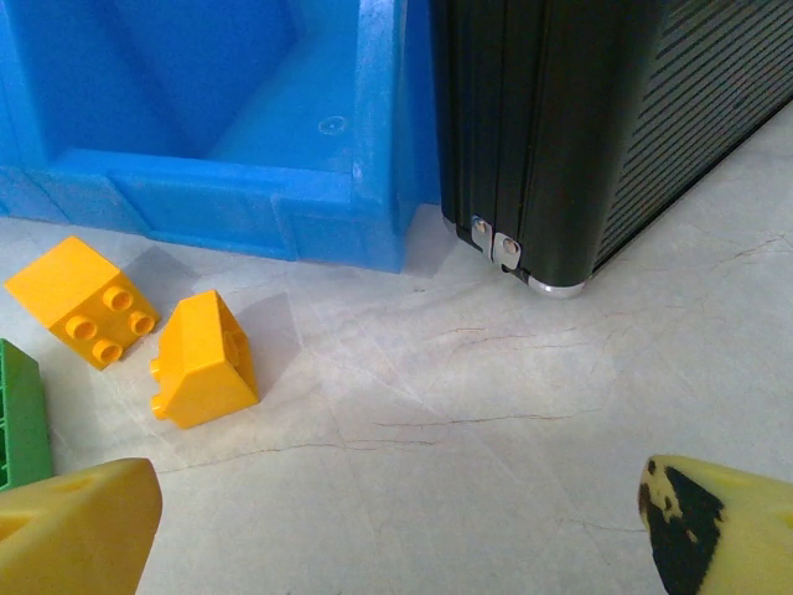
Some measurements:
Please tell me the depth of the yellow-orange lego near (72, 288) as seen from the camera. ~180 mm.
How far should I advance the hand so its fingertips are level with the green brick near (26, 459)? ~49 mm.
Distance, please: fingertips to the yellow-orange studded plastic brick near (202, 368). ~86 mm.
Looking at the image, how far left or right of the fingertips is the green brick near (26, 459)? Left by 120 mm.
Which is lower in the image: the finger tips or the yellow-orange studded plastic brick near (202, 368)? The finger tips.
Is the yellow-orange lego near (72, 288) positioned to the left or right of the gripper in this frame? Left.
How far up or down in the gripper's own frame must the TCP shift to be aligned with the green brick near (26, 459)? Down by 44 mm.
